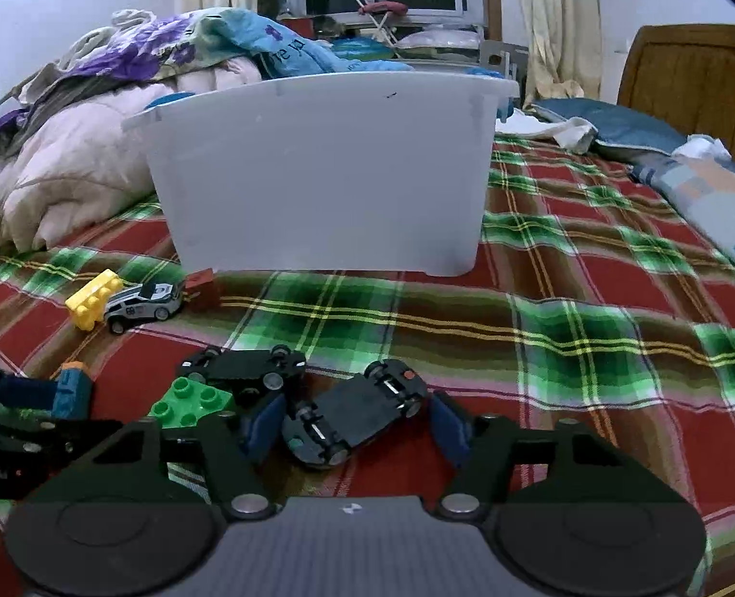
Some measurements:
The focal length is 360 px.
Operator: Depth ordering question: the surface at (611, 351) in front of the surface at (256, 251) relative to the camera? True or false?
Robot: True
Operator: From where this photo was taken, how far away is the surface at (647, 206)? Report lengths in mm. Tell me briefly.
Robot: It's 406 mm away.
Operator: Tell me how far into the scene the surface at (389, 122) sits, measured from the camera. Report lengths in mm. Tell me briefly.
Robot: About 192 mm from the camera.
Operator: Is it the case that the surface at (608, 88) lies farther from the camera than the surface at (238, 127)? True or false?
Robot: True
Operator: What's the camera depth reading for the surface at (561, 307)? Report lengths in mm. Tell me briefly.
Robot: 220 mm.
